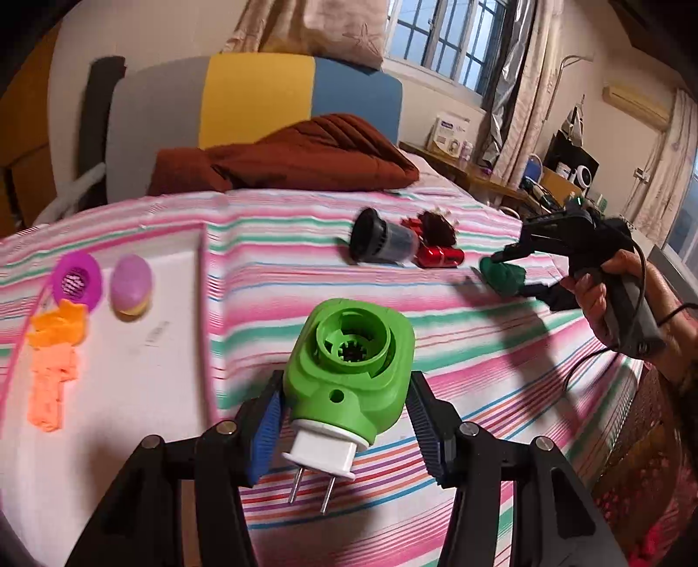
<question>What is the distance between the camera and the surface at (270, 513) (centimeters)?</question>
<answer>10.2</answer>
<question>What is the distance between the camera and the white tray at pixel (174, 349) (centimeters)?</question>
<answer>15.7</answer>
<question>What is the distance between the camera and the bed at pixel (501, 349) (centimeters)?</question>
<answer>23.1</answer>
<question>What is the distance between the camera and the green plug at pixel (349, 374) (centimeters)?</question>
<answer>9.7</answer>
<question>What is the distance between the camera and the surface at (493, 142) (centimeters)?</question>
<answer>125.1</answer>
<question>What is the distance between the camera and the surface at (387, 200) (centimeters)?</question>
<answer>45.4</answer>
